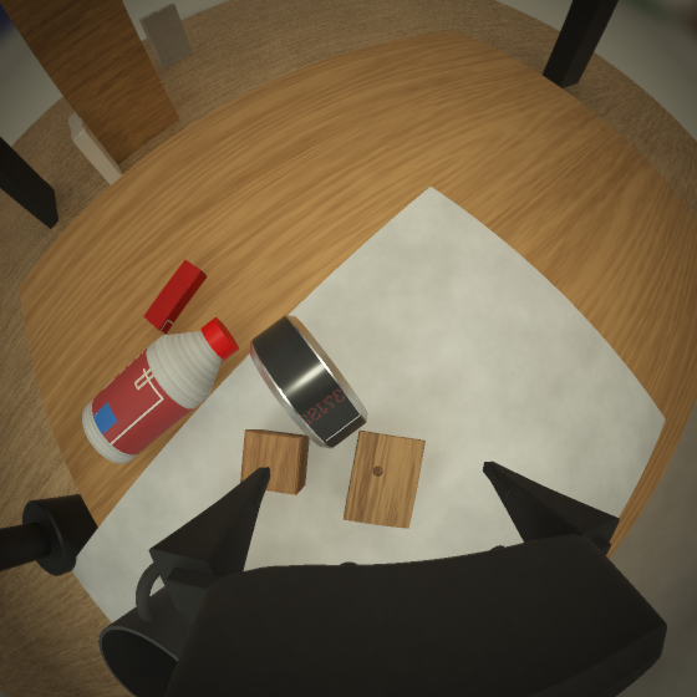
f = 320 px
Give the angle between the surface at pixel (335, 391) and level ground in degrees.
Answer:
28
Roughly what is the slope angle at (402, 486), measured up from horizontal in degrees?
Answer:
0
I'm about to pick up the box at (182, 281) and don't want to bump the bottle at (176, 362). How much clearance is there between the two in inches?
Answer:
1
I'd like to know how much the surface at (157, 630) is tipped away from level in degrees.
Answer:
90
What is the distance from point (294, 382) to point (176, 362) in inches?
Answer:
4
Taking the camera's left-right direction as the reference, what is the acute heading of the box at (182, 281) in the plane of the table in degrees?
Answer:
57
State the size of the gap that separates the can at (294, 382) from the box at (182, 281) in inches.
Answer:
4
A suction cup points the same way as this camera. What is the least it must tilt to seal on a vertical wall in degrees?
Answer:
76
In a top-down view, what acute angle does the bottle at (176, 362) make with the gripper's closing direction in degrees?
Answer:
37
